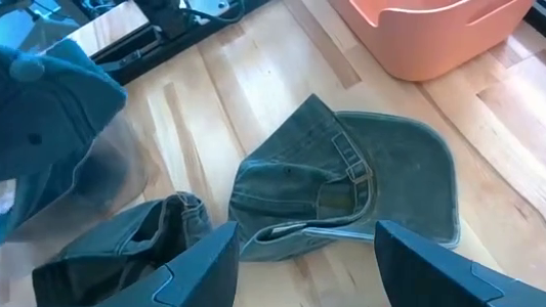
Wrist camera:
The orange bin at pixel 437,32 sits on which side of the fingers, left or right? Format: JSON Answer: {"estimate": "right"}
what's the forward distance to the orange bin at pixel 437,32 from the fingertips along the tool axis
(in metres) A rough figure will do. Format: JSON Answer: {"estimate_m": 0.22}
